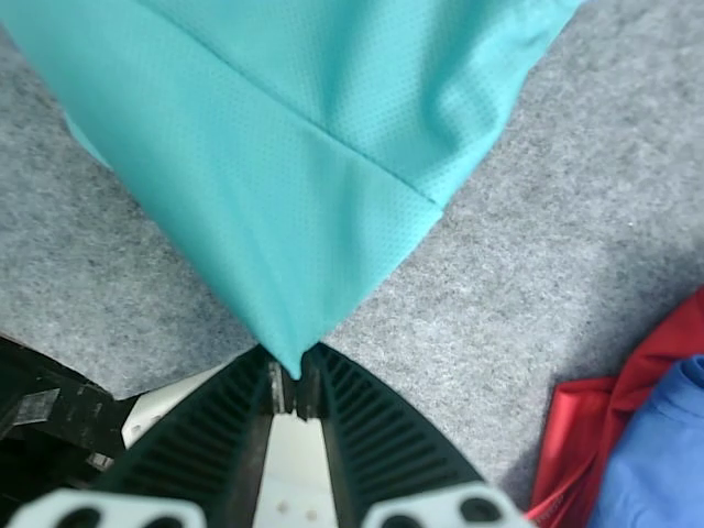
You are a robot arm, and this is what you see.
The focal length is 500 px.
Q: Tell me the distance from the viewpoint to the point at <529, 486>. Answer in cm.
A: 24
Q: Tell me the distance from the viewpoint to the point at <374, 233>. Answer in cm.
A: 15
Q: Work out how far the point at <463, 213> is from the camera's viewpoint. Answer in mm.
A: 187
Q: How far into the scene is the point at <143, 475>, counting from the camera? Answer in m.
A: 0.08
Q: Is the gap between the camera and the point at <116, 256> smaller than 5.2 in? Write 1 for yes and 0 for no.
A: 0
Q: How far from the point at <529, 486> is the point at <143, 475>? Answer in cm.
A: 21
